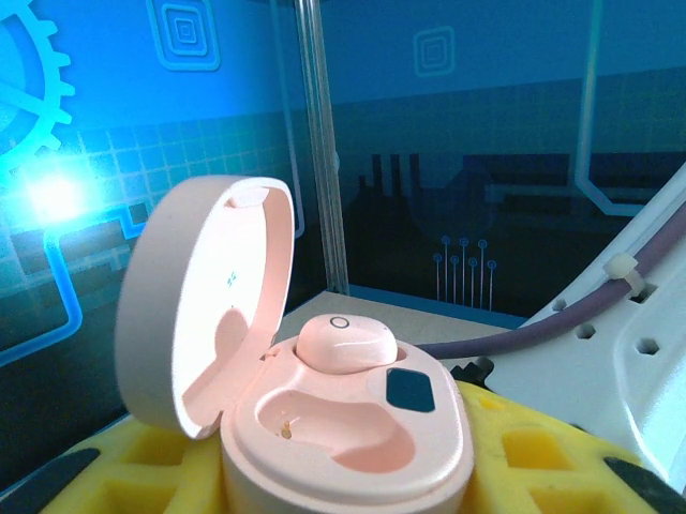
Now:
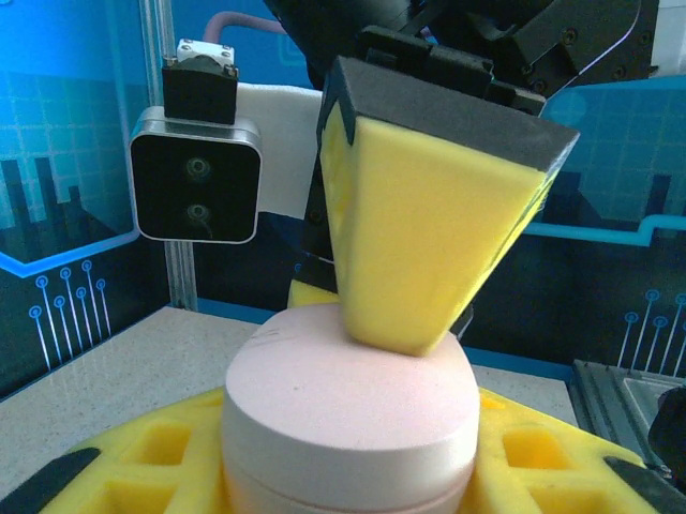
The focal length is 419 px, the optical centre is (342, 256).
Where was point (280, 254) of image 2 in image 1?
[420, 245]
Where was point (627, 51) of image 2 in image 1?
out of view
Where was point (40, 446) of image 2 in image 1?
hidden
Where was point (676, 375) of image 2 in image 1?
out of view
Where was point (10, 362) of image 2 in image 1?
hidden
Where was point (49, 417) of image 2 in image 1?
hidden
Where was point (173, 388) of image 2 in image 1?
hidden
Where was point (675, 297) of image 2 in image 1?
out of view
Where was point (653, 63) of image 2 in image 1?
out of view
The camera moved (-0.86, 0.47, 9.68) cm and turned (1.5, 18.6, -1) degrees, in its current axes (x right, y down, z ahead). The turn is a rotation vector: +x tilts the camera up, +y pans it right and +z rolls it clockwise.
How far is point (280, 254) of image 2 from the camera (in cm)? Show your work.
Match in image 1: (420, 245)
Lens distortion: small
With the camera's turn undone = (420, 245) rotated by (-1.5, -18.6, 1) degrees = (283, 256)
Parallax in x = 283 − 280 = 3 px, too small to triangulate
Estimated depth ≈ 77.4 cm
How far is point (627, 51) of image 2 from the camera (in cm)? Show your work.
Match in image 1: out of view, so can't triangulate
Estimated depth ≈ 18.3 cm
